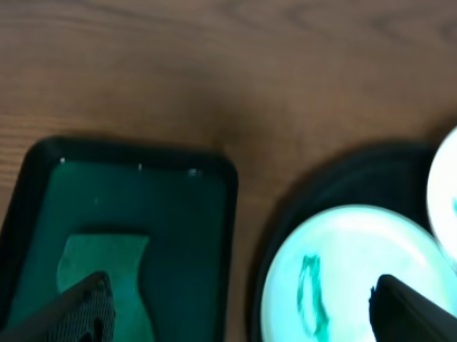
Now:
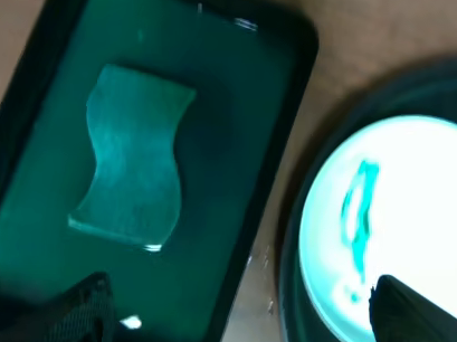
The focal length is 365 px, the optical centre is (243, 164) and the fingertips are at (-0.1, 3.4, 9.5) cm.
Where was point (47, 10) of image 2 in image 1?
[15, 199]
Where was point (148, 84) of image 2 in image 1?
[106, 242]
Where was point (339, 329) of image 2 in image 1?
out of view
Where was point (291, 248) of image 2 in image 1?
out of view
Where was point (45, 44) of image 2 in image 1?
[16, 228]
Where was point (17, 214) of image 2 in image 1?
out of view
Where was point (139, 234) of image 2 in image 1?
out of view
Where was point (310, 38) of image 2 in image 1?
[231, 170]
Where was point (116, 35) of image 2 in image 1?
[75, 206]
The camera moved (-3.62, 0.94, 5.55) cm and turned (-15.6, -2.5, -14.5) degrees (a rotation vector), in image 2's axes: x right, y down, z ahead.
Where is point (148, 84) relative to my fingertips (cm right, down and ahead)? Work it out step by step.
Same point in image 1: (106, 242)
Lens distortion: small
Without the rotation = (106, 242) rotated by (15.6, 2.5, 14.5) degrees = (122, 108)
Shift in x = 122 - 148 = -26 px
Pixels from centre = 122 - 243 = -121 px
Depth = (focal length × move right - pixels from centre × move ahead) / shift = (365 × (-3.62) - (-121) × 5.55) / (-26) = (-1321.3 - (-671.55)) / (-26) = -649.75 / (-26) = 25.0 cm
Right of the camera = (x - centre x) × depth / focal length = (148 - 243) × 25.0 / 365 = -6.5 cm
Down from the camera = (y - centre y) × depth / focal length = (84 - 164) × 25.0 / 365 = -5.5 cm
From the fingertips = (right, down, depth) - fingertips = (-6.5, -5.5, 25.0) - (-0.1, 3.4, 9.5) = (-6.4, -8.9, 15.5) cm
Between the fingers? no
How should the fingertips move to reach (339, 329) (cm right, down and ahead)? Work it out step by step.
Same point in image 1: out of view, so can't triangulate
Estimated depth ≈ 26.5 cm
Right of the camera = (x - centre x) × depth / focal length = (339 - 243) × 26.5 / 365 = 7.0 cm
Down from the camera = (y - centre y) × depth / focal length = (329 - 164) × 26.5 / 365 = 12.0 cm
From the fingertips = (right, down, depth) - fingertips = (7.0, 12.0, 26.5) - (-0.1, 3.4, 9.5) = (7.1, 8.6, 17.0) cm
Between the fingers? no
